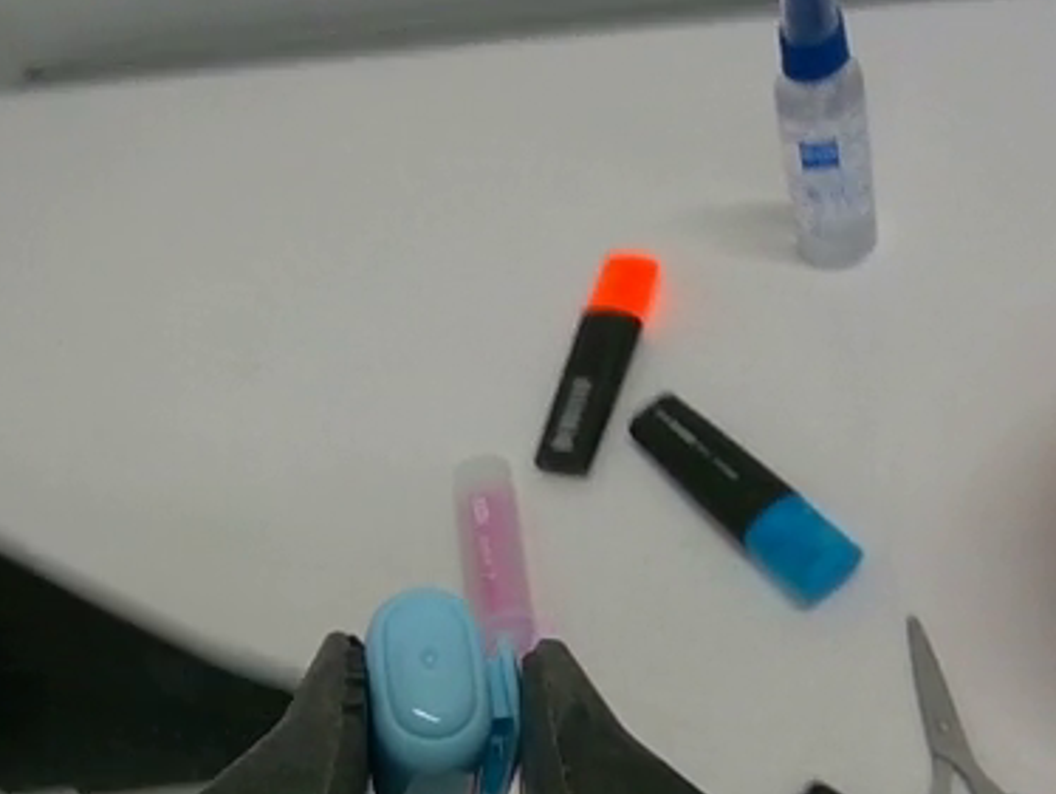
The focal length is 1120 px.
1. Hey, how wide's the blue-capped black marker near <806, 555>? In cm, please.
About 2.5 centimetres.
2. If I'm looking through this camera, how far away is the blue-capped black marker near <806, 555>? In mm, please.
About 375 millimetres.
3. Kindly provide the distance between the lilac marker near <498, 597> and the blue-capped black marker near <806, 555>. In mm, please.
About 111 millimetres.
